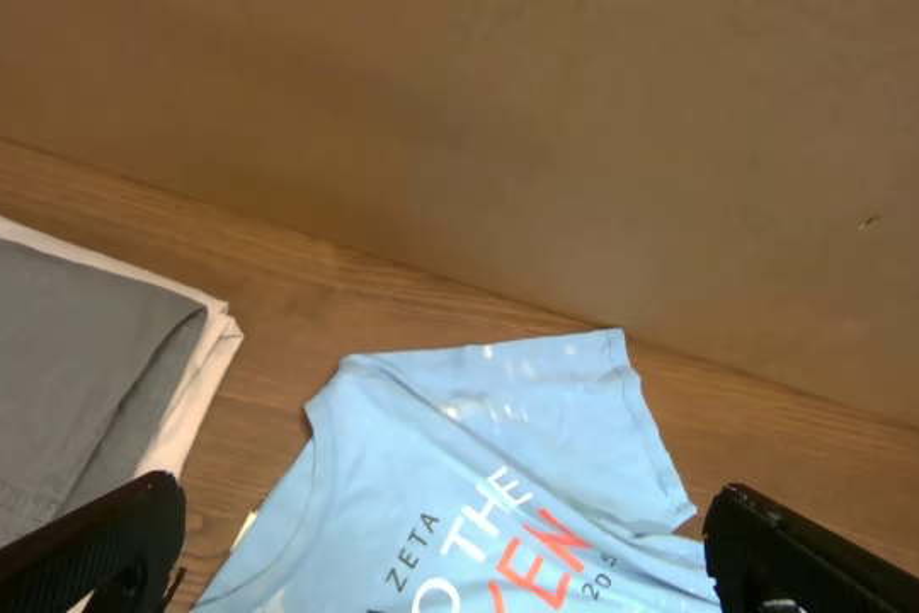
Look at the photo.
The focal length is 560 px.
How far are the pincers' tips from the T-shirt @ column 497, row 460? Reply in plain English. Straight-line range from the fingertips to the T-shirt: 0.378 meters.
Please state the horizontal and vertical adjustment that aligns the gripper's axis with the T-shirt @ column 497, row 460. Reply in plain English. Aligning the claw with the T-shirt @ column 497, row 460 in the gripper's own frame takes 0.039 meters right and 0.243 meters down.
